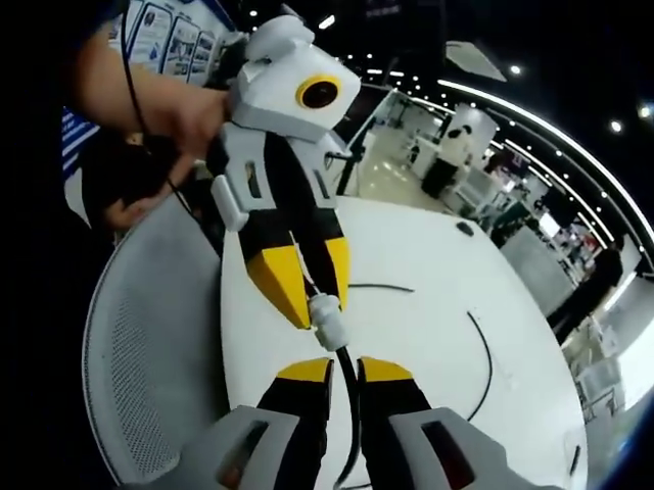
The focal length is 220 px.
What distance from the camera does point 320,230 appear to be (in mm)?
136

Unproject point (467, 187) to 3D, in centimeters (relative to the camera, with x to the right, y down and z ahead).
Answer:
(181.7, -93.0, 252.5)

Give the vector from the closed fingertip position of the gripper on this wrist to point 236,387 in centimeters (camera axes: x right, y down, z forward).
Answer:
(-14.1, 12.1, 10.5)

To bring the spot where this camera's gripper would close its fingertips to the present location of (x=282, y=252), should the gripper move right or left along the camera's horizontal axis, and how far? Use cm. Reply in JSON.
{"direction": "left", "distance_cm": 3.2}

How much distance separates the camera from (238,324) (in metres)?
0.300

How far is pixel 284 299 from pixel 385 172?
154.03 inches

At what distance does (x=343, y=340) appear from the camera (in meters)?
0.114

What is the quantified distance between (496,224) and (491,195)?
44.0 centimetres

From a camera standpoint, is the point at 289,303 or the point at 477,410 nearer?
the point at 289,303

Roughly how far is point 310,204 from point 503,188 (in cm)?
388.6

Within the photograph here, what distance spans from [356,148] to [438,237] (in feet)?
1.441

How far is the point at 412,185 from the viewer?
140.82 inches

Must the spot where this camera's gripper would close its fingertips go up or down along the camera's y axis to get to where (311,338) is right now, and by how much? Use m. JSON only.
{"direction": "down", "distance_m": 0.074}

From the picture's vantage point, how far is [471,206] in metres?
2.533

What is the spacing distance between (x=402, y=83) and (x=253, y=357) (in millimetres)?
6568

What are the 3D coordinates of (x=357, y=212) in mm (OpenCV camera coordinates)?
(61, -125, 650)

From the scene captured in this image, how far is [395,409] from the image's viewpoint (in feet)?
0.186

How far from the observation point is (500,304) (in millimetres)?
572

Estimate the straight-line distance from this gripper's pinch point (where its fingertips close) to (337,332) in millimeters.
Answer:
22

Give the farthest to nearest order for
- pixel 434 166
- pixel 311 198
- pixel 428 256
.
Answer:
pixel 434 166 > pixel 428 256 > pixel 311 198

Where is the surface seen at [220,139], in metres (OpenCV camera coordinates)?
(-0.068, -0.067, 0.100)

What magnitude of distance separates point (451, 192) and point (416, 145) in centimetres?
144.4

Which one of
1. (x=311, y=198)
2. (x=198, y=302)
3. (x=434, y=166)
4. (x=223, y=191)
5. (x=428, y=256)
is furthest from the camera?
(x=434, y=166)

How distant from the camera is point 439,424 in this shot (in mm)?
44

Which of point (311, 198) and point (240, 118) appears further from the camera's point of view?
point (311, 198)

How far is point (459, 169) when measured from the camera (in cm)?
301.5

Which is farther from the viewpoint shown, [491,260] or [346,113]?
[491,260]
